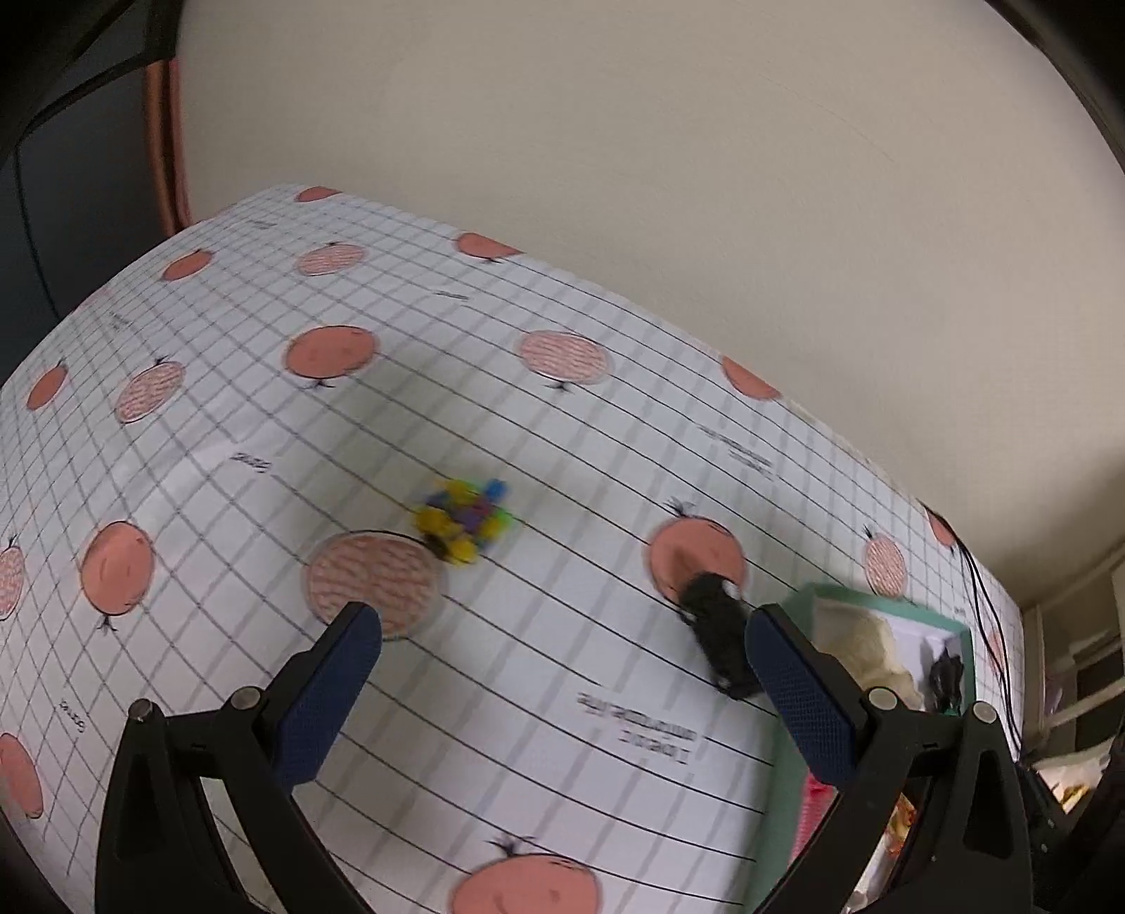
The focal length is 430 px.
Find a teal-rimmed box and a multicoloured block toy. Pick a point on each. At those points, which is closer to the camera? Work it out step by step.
Teal-rimmed box: pixel (787, 785), depth ≈ 16.3 cm
Multicoloured block toy: pixel (463, 519), depth ≈ 19.0 cm
Depths: 16.3 < 19.0
Closer: teal-rimmed box
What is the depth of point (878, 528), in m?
0.31
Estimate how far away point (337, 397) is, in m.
0.25
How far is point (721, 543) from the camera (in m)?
0.26
